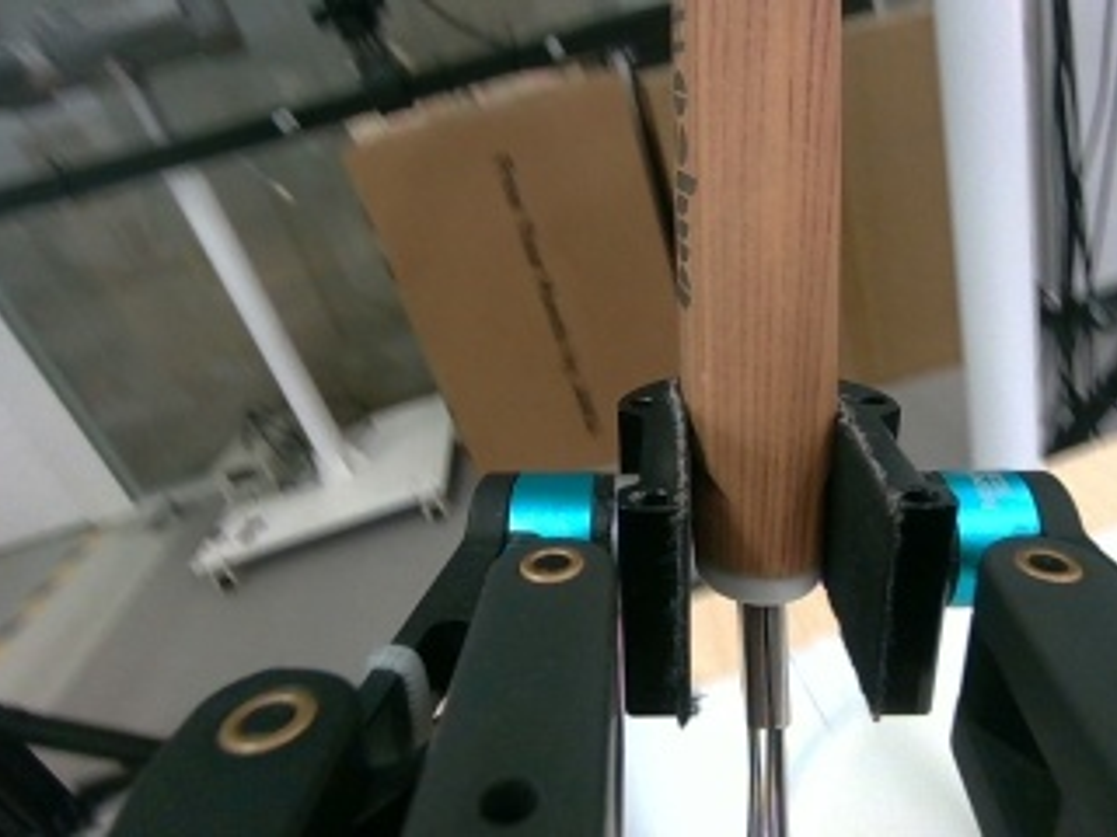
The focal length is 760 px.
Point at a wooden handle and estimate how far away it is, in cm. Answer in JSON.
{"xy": [752, 43], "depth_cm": 8.2}
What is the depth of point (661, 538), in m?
0.076
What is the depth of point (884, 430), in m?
0.091
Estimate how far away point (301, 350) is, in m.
2.438
